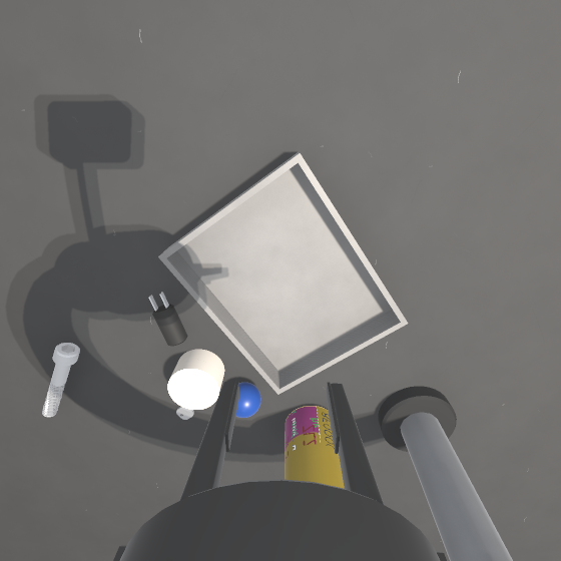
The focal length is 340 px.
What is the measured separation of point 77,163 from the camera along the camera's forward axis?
32.4cm

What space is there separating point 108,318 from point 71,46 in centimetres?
25.9

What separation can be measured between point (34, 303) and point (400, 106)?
1.396ft

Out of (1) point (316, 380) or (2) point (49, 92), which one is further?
(1) point (316, 380)

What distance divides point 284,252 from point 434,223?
15.2 centimetres

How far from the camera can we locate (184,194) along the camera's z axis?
0.333m

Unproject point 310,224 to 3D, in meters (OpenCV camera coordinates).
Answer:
(0.029, -0.055, 0.339)

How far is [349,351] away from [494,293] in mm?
169

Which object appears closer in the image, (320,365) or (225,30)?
(225,30)

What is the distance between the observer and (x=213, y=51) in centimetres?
28.7

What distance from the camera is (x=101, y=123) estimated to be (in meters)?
0.310

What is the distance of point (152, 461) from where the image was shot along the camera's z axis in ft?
1.546

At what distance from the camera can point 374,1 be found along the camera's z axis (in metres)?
0.273

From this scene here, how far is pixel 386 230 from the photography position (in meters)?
0.343

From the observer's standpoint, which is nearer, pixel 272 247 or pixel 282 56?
pixel 282 56

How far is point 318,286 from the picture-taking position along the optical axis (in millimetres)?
364

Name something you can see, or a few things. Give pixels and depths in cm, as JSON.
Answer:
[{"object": "ball", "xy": [248, 400], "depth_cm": 38.5}, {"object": "key", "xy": [184, 413], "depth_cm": 43.3}, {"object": "can", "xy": [311, 448], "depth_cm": 36.6}, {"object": "bolt", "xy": [62, 368], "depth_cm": 39.0}, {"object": "cylinder", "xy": [196, 380], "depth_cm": 37.2}, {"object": "tray", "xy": [285, 277], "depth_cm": 36.1}]

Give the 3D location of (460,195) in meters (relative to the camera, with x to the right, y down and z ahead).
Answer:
(0.173, -0.081, 0.329)
